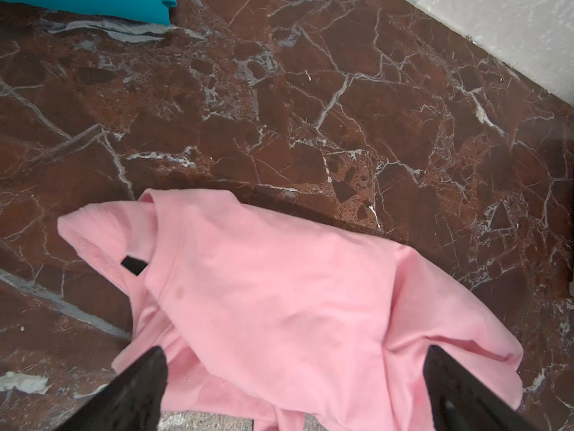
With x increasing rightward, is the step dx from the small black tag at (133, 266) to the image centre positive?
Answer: yes
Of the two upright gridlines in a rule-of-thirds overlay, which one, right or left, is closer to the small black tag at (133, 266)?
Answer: left
